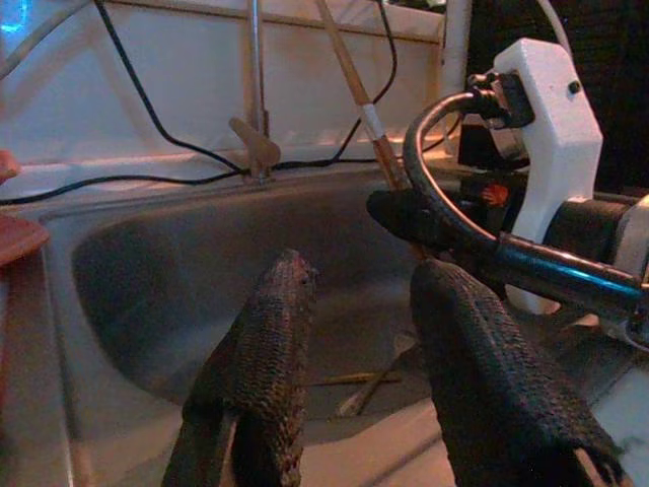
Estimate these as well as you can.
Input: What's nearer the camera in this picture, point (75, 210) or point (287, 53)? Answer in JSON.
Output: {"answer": "point (75, 210)"}
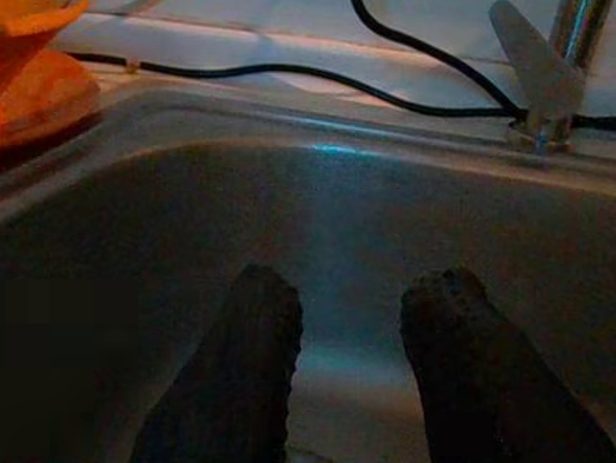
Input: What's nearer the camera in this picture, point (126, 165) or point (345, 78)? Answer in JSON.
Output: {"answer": "point (126, 165)"}
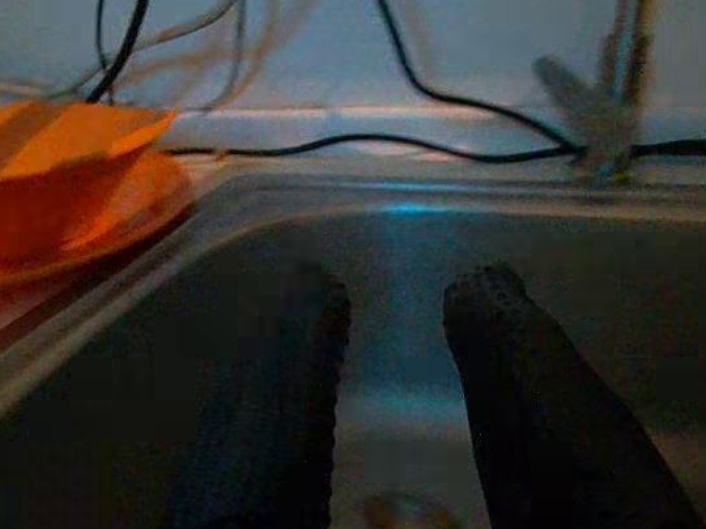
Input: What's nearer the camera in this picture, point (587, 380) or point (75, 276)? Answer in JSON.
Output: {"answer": "point (587, 380)"}
